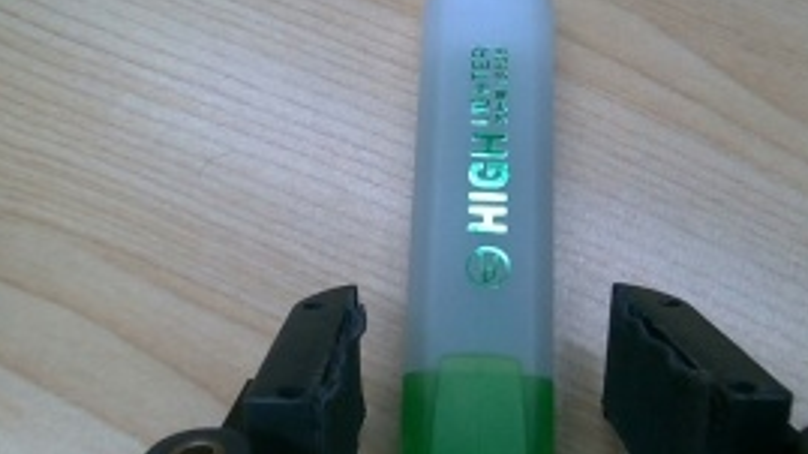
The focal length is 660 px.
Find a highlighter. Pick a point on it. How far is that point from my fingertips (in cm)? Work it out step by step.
Where the fingertips would meet: at (480, 326), depth: about 11.2 cm
Highlighter: at (479, 302), depth: about 10.4 cm
Forward = object depth - fingertip depth = 10.4 - 11.2 = -0.8 cm
Right of the fingertips: about -0.1 cm
Down from the fingertips: about -0.4 cm
Straight-line distance = sqrt(forward^2 + right^2 + down^2) = sqrt((-0.8)^2 + (-0.1)^2 + (-0.4)^2) = 0.9 cm
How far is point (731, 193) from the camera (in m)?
0.125
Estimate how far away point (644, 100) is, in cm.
13.2
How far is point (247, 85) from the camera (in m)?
0.134
